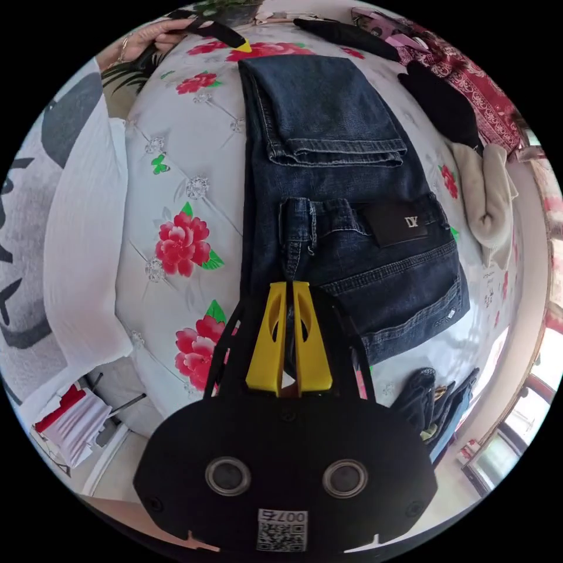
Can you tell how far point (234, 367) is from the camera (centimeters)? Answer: Approximately 6.6 centimeters.
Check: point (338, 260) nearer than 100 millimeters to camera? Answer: No.
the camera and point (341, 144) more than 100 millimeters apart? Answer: Yes.
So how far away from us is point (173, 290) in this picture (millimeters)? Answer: Approximately 182 millimeters.
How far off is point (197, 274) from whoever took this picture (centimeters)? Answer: Approximately 18.3 centimeters.
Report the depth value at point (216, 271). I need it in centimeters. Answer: Approximately 18.5 centimeters.
